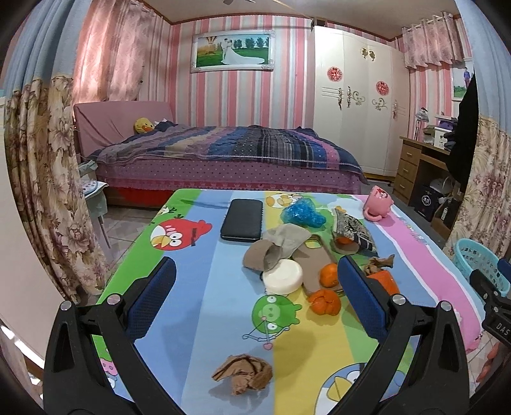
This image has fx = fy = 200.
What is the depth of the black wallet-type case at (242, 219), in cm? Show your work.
Actual span ~ 7.9 cm
Edge pixels: (225, 219), (261, 221)
Apparent span = sqrt((261 - 225)**2 + (221 - 219)**2) = 36 px
Depth = focal length * actual span / apparent span = 200 * 7.9 / 36 = 43.9 cm
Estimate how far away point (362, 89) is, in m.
2.07
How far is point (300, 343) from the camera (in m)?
0.19
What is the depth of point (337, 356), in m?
0.17
